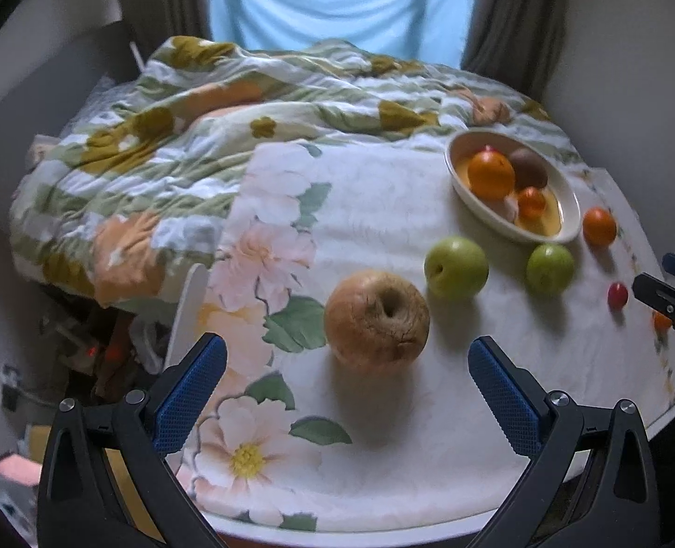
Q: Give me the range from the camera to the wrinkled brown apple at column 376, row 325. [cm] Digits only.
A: 16.5
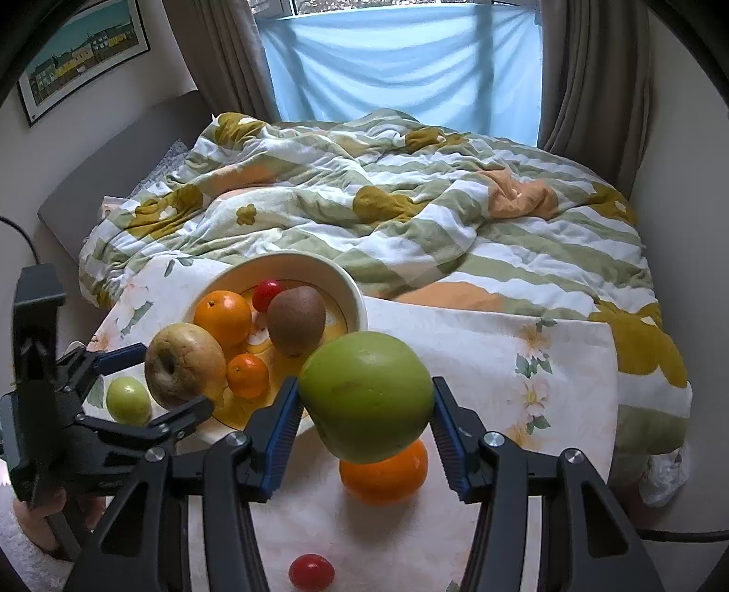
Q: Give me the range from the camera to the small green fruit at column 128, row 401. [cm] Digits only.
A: 19.7
